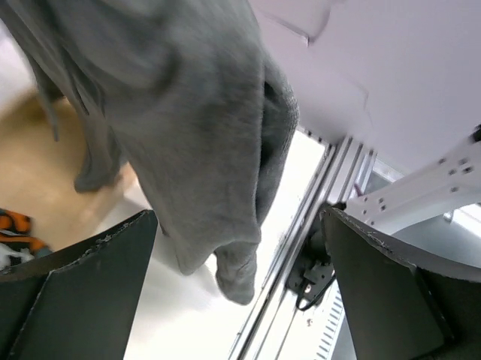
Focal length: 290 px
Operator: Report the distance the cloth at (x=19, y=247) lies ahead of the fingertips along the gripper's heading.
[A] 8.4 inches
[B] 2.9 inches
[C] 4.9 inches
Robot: [B] 2.9 inches
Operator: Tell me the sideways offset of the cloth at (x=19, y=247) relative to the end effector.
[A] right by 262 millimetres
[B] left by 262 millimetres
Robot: [B] left by 262 millimetres
